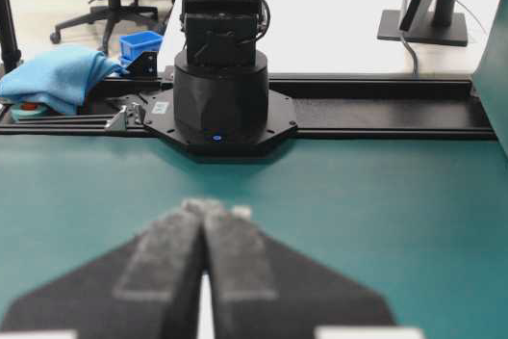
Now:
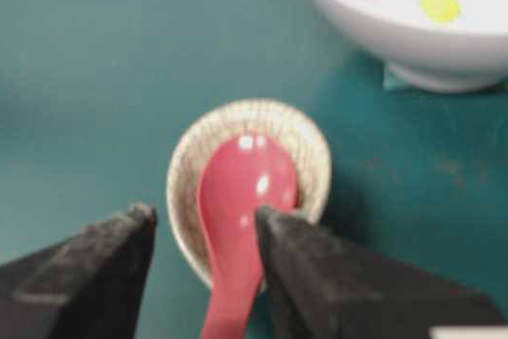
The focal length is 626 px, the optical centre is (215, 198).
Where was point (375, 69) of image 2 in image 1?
out of view
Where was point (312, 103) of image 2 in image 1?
out of view
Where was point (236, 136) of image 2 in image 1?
out of view
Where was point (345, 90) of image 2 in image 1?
out of view
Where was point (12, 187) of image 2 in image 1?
out of view
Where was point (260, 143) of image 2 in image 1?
out of view
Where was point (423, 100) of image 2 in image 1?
out of view
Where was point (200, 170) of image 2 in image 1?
out of view
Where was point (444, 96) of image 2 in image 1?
out of view
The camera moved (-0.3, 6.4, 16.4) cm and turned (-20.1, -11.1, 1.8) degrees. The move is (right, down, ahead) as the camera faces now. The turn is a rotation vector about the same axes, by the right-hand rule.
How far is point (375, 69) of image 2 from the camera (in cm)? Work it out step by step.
Match in image 1: out of view, so can't triangulate
Depth by eye ≈ 29.2 cm
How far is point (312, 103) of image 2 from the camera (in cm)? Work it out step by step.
Match in image 1: out of view, so can't triangulate
Depth by eye ≈ 28.4 cm
